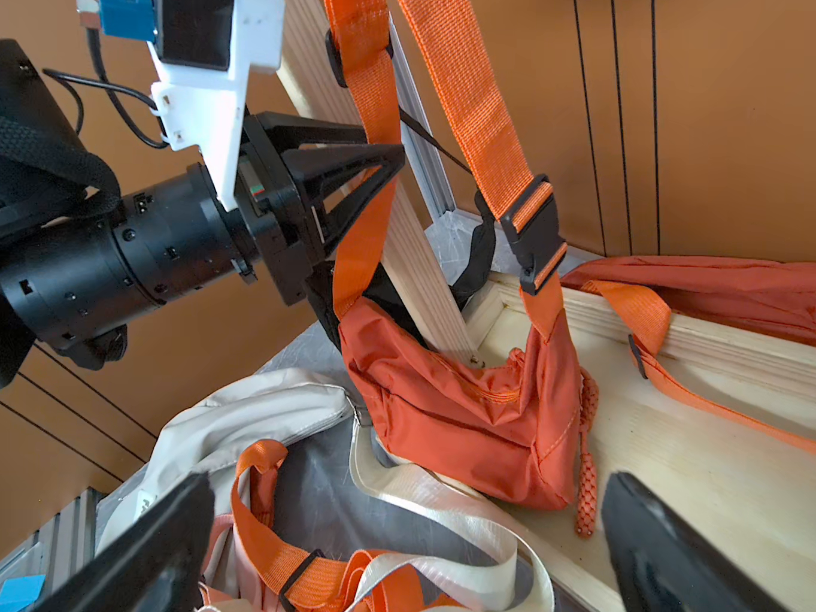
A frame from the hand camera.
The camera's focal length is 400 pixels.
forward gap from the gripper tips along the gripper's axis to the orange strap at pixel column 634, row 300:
0.269 meters
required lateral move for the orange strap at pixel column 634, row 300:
Right
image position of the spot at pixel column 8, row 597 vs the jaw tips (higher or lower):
Lower
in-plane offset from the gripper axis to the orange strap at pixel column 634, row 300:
0.213 meters to the right, then 0.111 meters down
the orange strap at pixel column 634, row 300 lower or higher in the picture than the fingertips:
Higher
